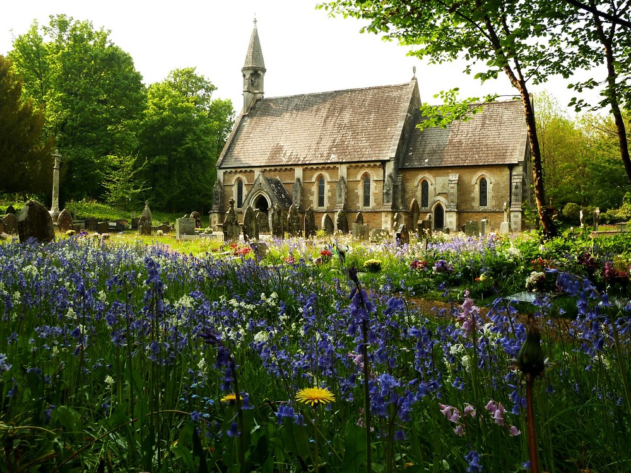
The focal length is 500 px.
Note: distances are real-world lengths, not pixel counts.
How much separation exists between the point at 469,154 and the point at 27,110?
30.2 metres

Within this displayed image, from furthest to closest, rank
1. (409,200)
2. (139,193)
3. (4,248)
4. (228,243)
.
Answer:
(139,193) > (409,200) > (228,243) > (4,248)

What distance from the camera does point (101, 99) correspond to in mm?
41781

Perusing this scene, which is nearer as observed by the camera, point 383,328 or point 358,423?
point 358,423

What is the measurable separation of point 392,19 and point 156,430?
28.6 feet

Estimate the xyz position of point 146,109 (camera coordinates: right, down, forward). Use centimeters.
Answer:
(-1579, -1189, 4678)

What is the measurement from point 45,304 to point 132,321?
5.71 feet

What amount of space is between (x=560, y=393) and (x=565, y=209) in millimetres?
39411

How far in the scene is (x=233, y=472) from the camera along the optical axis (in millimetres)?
1745

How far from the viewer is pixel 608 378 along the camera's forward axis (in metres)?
2.65

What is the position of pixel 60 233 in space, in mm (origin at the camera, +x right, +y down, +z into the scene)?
(-10388, -116, 20406)

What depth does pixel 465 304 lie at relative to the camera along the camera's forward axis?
192cm

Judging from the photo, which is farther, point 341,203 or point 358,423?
point 341,203

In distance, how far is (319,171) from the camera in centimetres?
3503

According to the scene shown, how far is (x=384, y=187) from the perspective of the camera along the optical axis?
32438 millimetres

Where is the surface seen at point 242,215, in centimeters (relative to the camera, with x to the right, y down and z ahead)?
(-520, -151, 3566)

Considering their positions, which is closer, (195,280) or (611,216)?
(195,280)

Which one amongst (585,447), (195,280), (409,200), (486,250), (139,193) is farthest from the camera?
(139,193)

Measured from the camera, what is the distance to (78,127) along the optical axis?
39875 millimetres

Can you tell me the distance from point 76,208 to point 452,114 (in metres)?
34.5

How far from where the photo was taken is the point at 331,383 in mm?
2875

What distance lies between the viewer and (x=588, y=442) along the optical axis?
2.42 meters

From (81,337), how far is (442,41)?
944cm
